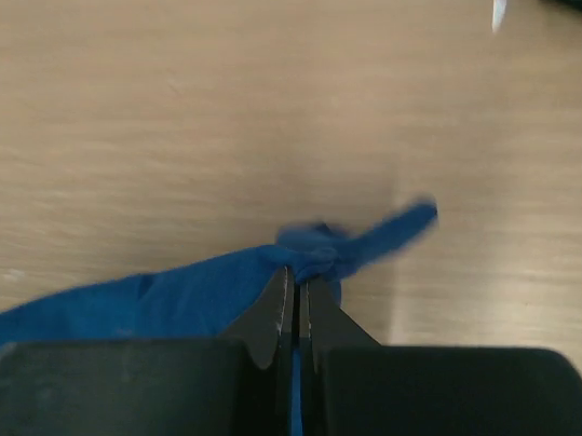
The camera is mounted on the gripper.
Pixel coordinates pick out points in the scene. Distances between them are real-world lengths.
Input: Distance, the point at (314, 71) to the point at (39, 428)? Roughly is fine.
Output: 39 centimetres
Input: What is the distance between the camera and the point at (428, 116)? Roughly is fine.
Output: 36 centimetres
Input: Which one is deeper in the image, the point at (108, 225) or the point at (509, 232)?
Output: The point at (108, 225)
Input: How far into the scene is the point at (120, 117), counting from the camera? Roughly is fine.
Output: 44 centimetres
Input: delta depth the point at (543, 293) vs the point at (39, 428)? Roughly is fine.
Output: 29 centimetres
